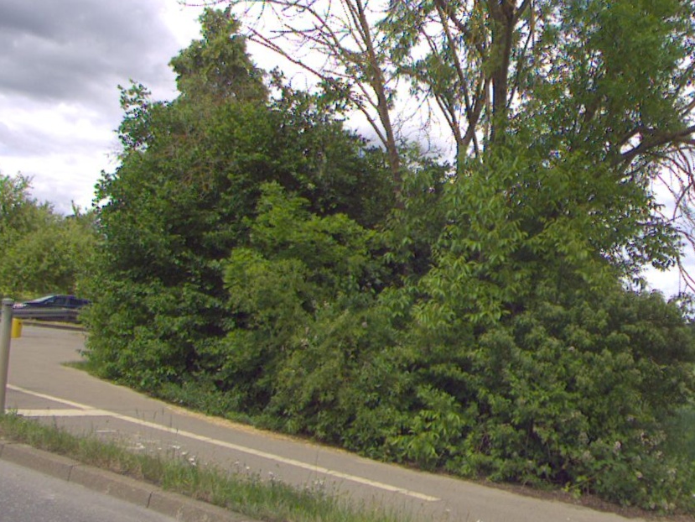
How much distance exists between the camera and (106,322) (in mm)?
16828

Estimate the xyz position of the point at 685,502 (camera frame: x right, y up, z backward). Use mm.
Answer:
(4420, -3022, -10173)

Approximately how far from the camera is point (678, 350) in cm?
1147

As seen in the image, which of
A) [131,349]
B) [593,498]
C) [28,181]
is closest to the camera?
[593,498]

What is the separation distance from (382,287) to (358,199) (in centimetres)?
196

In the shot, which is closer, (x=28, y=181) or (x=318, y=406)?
(x=318, y=406)

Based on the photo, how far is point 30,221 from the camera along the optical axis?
50890 mm

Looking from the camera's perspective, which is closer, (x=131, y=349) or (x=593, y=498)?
(x=593, y=498)

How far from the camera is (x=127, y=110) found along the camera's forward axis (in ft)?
55.7

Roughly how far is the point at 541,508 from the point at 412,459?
8.32 ft

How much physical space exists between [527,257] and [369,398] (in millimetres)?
3506

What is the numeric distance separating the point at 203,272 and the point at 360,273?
3766 millimetres

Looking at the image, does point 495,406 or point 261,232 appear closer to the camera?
point 495,406

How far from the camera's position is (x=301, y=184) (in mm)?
15202

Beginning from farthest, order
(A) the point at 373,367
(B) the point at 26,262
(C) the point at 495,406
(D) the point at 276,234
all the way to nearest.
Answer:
(B) the point at 26,262, (D) the point at 276,234, (A) the point at 373,367, (C) the point at 495,406

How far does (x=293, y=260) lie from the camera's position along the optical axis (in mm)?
12623

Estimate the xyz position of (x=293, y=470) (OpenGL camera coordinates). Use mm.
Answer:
(-636, -2370, -9744)

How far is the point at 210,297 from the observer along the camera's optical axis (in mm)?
14904

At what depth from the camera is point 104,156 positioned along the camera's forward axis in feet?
61.4

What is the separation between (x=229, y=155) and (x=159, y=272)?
8.10 ft

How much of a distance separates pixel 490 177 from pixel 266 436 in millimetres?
5047

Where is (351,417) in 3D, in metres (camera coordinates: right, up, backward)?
(0.07, -2.21, -12.07)

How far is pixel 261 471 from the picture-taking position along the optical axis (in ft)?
30.9
